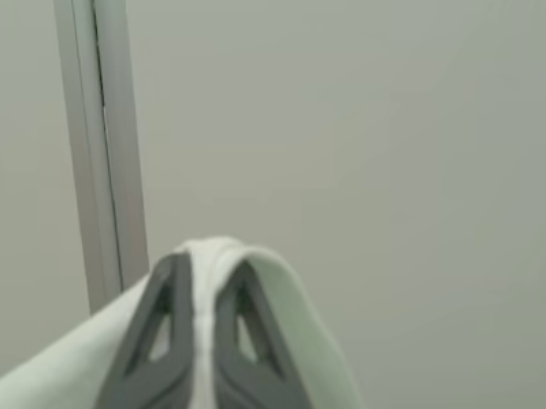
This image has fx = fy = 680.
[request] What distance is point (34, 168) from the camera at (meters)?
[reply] Close to 0.683 meters.
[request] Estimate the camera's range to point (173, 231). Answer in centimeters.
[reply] 69.5 centimeters.
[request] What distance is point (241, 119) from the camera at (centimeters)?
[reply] About 67.9 centimeters.
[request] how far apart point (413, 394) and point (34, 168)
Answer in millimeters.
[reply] ~469 millimeters
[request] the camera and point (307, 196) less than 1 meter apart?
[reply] yes
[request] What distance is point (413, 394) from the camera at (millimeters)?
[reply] The camera is 725 millimeters from point (413, 394).
